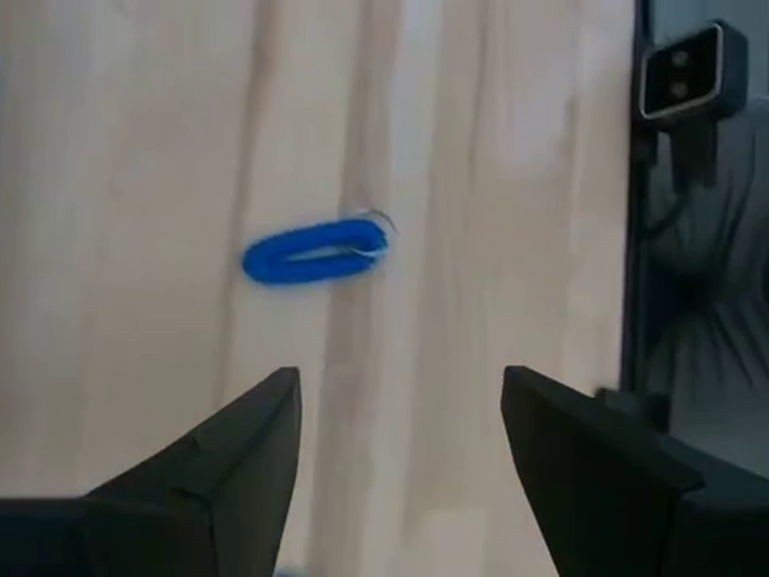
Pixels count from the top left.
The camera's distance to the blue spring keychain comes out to 22.5 cm.
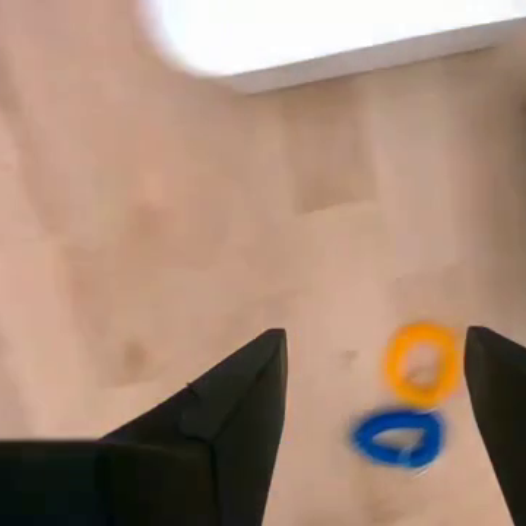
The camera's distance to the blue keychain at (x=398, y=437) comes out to 29.8 cm.
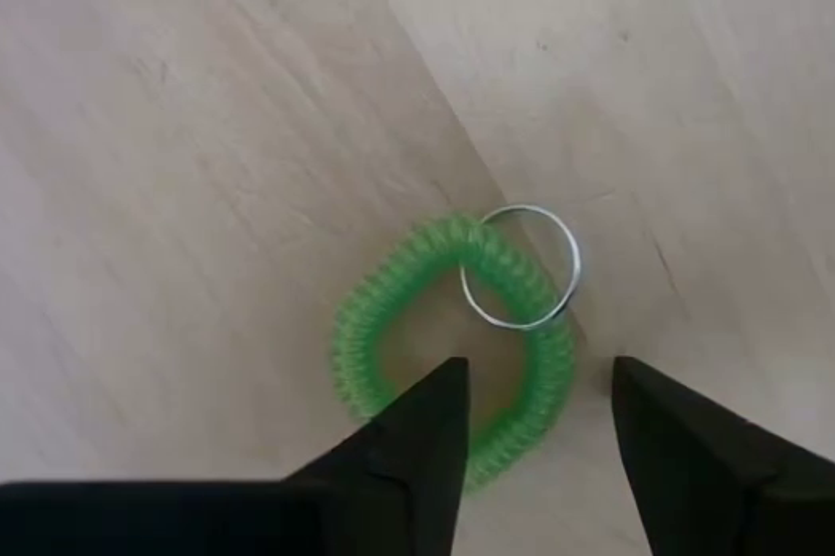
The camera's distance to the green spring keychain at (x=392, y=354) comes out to 10.2 cm.
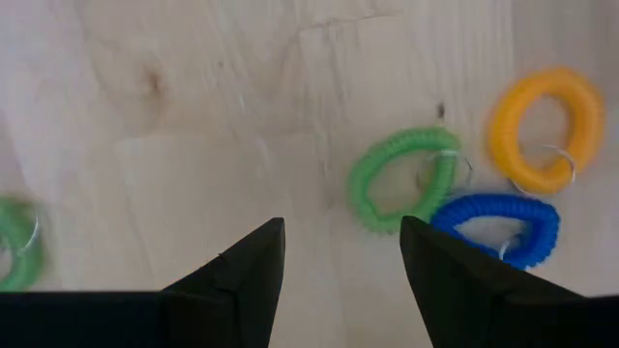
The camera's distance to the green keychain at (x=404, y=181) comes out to 14.0 cm.
